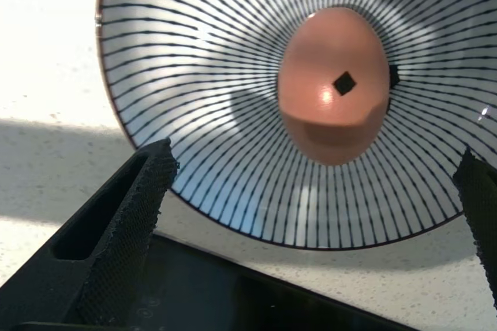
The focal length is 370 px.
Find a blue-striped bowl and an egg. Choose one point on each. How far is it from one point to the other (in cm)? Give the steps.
Blue-striped bowl: at (484, 30), depth ≈ 14.4 cm
Egg: at (333, 74), depth ≈ 12.5 cm
Gap in the image plane ≈ 6.6 cm
Depth gap = 14.4 - 12.5 = 1.9 cm
Distance = √(gap in the image plane² + depth gap²) = √(6.6² + 1.9²) = 6.9 cm
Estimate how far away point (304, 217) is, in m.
0.203
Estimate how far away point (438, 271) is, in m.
0.250
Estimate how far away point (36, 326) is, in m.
0.064
